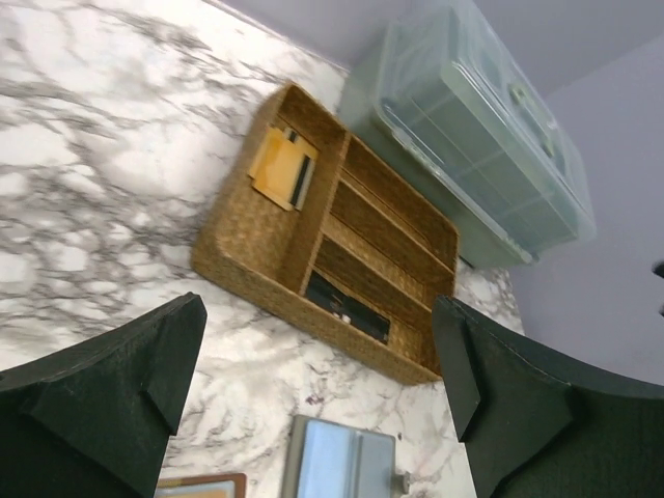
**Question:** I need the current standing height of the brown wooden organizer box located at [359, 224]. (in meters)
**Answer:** 0.063 m

